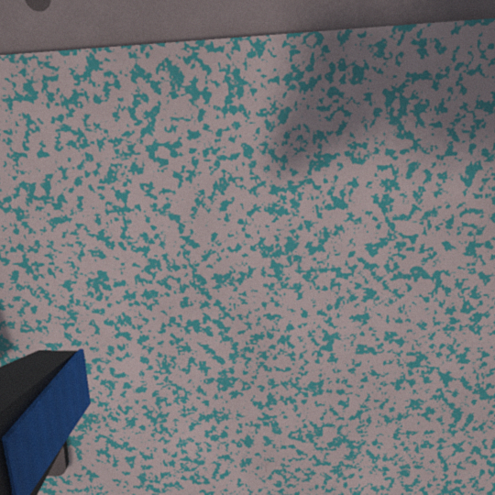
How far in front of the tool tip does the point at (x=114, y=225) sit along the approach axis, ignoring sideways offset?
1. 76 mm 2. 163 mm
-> 1
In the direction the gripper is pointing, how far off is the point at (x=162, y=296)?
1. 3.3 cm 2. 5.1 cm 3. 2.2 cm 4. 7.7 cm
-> 4
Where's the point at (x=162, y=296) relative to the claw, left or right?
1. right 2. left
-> 2
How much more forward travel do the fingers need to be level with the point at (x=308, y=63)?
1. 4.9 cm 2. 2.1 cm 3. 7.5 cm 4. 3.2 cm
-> 3
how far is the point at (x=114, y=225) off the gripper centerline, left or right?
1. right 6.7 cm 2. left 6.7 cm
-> 2
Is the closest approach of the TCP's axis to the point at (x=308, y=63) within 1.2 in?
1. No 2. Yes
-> 1
